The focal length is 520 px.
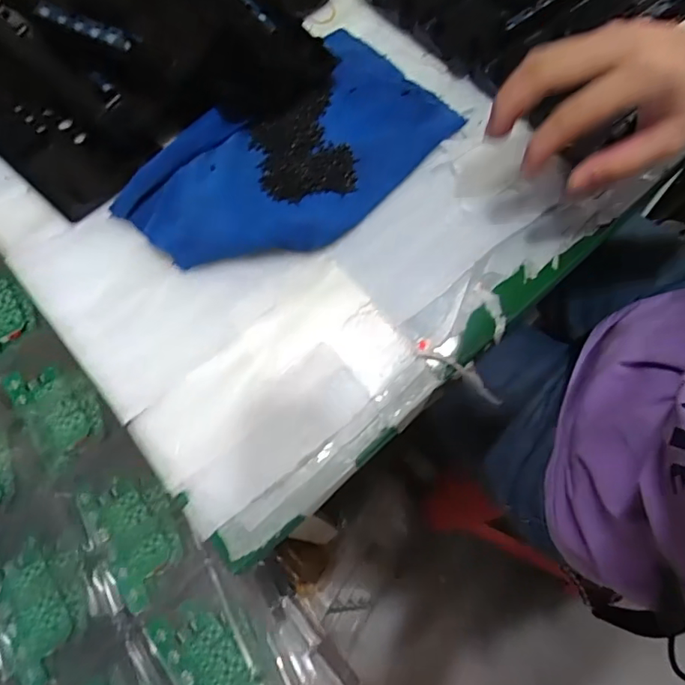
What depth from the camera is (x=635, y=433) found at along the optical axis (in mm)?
410

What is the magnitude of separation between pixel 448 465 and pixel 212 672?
63.7 centimetres

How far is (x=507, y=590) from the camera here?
96.9cm

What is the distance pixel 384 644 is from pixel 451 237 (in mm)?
846

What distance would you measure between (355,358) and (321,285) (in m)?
0.058

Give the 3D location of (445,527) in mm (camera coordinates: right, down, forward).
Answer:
(198, 352, 1001)

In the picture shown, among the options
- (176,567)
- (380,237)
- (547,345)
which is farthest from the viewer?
(547,345)

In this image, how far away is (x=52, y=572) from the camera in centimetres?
51.3

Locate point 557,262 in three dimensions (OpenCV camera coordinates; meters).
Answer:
(0.151, -0.056, 0.363)

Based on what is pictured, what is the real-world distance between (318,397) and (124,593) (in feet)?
1.016

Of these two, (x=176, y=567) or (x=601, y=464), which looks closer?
(x=601, y=464)

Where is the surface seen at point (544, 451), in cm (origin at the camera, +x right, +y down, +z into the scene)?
(19.0, 10.2, 48.9)

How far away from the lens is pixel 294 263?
1.204ft

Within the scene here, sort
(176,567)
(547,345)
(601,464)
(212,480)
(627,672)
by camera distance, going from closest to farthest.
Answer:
(212,480)
(601,464)
(176,567)
(547,345)
(627,672)

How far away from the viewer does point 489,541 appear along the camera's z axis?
993mm

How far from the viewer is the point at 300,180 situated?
38.8 centimetres

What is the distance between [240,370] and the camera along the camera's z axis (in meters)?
0.345

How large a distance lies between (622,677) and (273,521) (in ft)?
3.010

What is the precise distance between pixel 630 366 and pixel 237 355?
1.026ft

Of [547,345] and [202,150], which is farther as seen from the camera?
[547,345]

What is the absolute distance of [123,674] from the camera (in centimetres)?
47.0

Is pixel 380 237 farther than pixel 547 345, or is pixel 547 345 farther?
pixel 547 345

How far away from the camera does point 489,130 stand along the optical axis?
1.039 feet
